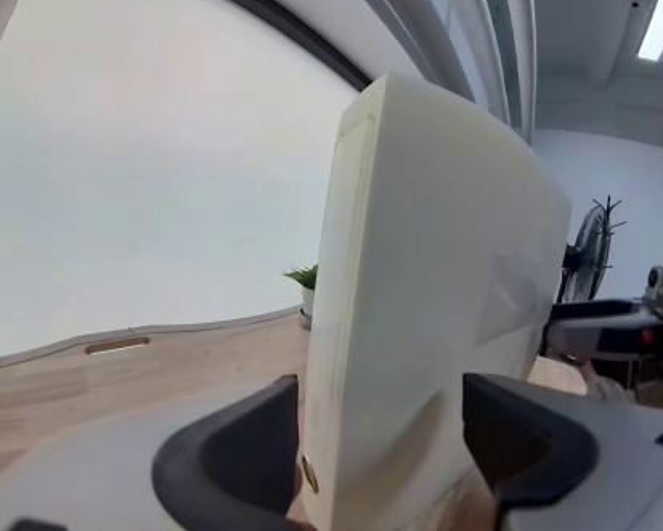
Find the distance between point 371,400 and the camera. (Unit: cm) Number only.

11.4

The box located at 418,329 or point 580,85, which one's closer?

box located at 418,329

Give me the depth of point 259,366. (Unit: cm) Number only.

40.9

Compare the depth of point 492,44 and point 586,100. Which is farther?

point 586,100

